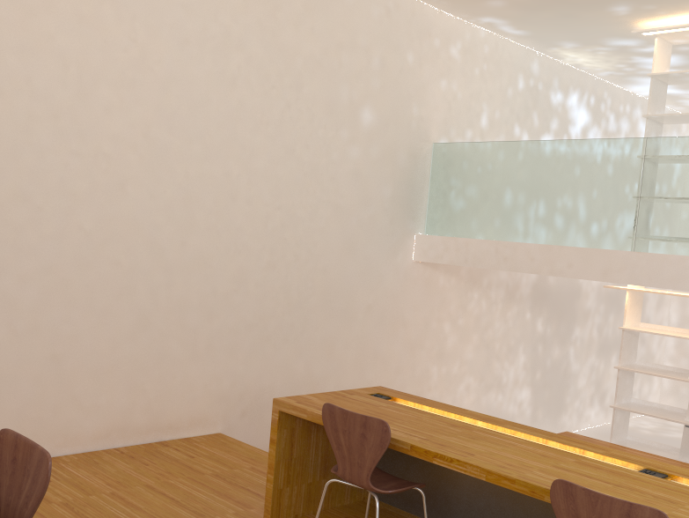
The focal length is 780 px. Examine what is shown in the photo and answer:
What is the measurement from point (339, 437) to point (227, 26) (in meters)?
2.95

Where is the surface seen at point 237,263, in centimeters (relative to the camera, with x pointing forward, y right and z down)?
(524, -72, 3)

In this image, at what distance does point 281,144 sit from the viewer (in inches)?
213

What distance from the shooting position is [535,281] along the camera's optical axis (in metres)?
7.90

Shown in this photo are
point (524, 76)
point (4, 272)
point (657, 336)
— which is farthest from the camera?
point (657, 336)

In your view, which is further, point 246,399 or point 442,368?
point 442,368

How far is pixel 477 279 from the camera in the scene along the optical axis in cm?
719

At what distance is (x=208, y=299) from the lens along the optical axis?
5.10 metres

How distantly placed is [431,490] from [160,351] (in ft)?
6.41

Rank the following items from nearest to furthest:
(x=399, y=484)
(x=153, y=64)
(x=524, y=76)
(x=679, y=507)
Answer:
(x=679, y=507), (x=399, y=484), (x=153, y=64), (x=524, y=76)

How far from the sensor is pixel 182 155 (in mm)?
4868

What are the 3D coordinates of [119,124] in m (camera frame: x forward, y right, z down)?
(4.55, -1.31, -0.78)

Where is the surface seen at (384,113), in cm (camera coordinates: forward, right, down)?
(612, 31, -113)

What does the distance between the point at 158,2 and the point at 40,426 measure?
255 cm

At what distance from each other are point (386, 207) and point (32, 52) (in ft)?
9.66

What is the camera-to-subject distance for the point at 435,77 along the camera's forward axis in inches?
257

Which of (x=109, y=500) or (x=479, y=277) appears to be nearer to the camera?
(x=109, y=500)

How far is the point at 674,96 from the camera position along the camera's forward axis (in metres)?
9.04

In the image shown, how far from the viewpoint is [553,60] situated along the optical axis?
306 inches

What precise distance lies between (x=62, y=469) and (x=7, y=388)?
0.53m

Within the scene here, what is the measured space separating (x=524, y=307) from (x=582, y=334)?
1.29 meters

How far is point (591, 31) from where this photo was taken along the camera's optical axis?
6721mm

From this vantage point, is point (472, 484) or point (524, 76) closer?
point (472, 484)
